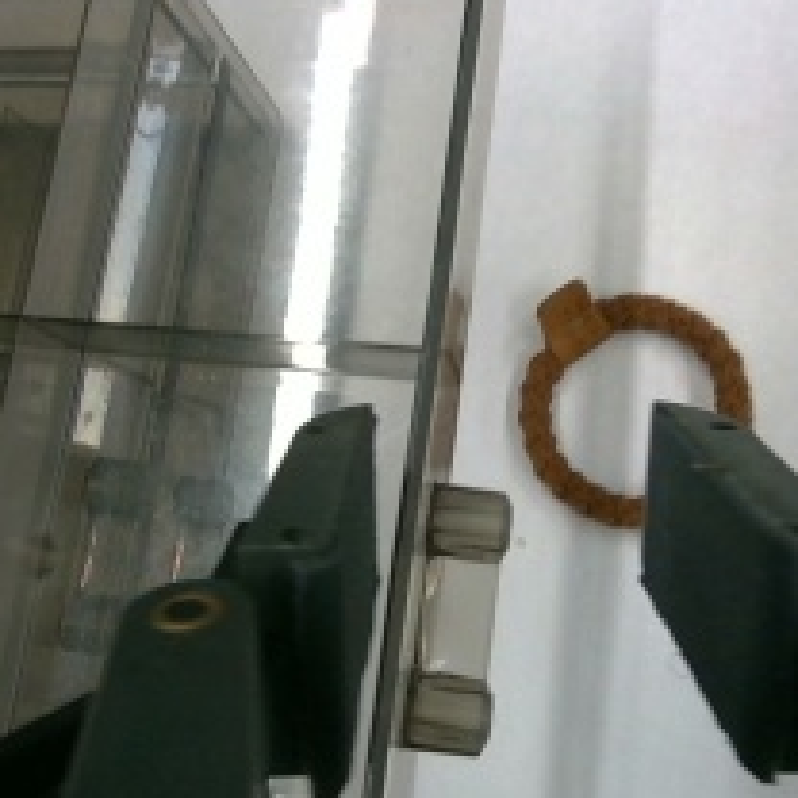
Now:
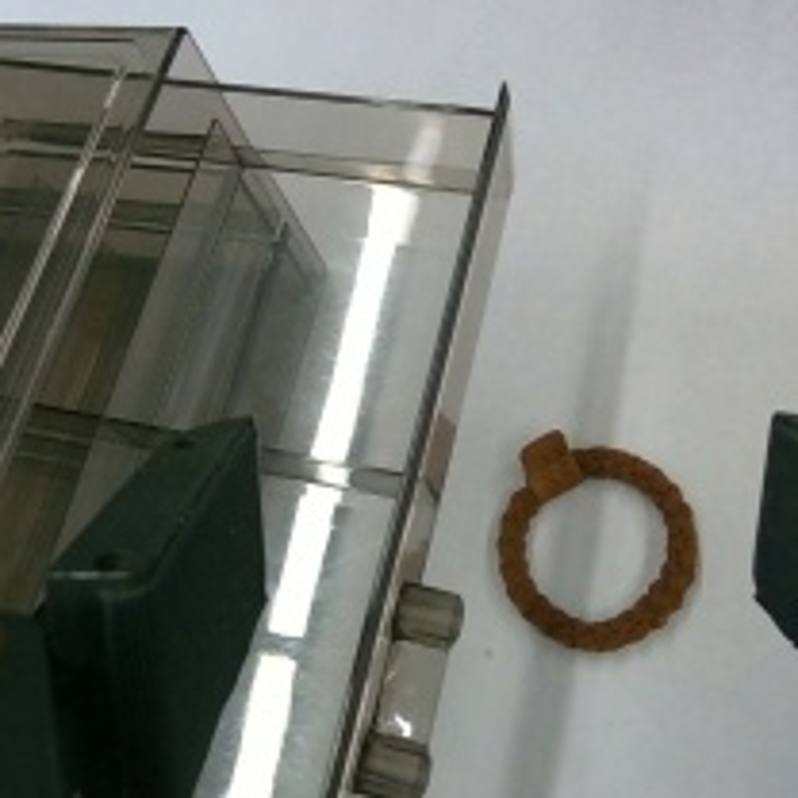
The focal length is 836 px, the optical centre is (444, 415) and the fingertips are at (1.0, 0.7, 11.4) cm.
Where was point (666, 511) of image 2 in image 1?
[711, 361]
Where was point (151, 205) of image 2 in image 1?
[37, 51]
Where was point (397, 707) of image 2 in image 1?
[442, 639]
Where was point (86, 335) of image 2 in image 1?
[3, 222]
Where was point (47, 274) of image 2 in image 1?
out of view
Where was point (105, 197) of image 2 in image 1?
out of view
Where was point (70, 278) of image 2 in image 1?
out of view
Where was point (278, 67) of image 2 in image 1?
out of view
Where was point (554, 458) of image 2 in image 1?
[576, 313]
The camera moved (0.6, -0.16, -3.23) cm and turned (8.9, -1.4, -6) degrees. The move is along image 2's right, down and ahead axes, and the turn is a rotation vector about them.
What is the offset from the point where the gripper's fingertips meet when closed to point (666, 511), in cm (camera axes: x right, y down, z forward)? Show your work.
In image 1: (711, 361)
Lens distortion: small
Corrected for the turn = (711, 361) rotated by (-8.9, 1.4, 6) degrees = (732, 521)
Shift in x = 732 - 666 = 66 px
Pixels from centre = 732 - 444 = 288 px
Depth = (focal length × move right - pixels from centre × move ahead) / shift = (836 × 0.6 - 288 × (-3.23)) / 66 = (501.6 - (-930.24)) / 66 = 1431.84 / 66 = 21.7 cm
Right of the camera = (x - centre x) × depth / focal length = (666 - 444) × 21.7 / 836 = 5.8 cm
Down from the camera = (y - centre y) × depth / focal length = (511 - 415) × 21.7 / 836 = 2.5 cm
Offset = (right, down, depth) - fingertips = (5.8, 2.5, 21.7) - (1.0, 0.7, 11.4) = (4.8, 1.8, 10.3) cm
Between the fingers? no
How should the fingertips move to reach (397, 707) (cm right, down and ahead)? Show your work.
In image 1: (442, 639)
Lens distortion: small
Corrected for the turn = (442, 639) rotated by (-8.9, 1.4, 6) degrees = (431, 785)
Shift in y = 785 - 707 = 78 px
Pixels from centre = 785 - 415 = 370 px
Depth = (focal length × move down - pixels from centre × move ahead) / shift = (836 × (-0.16) - 370 × (-3.23)) / 78 = (-133.76 - (-1195.1)) / 78 = 1061.34 / 78 = 13.6 cm
Right of the camera = (x - centre x) × depth / focal length = (397 - 444) × 13.6 / 836 = -0.8 cm
Down from the camera = (y - centre y) × depth / focal length = (707 - 415) × 13.6 / 836 = 4.8 cm
Offset = (right, down, depth) - fingertips = (-0.8, 4.8, 13.6) - (1.0, 0.7, 11.4) = (-1.8, 4.1, 2.2) cm
Between the fingers? no
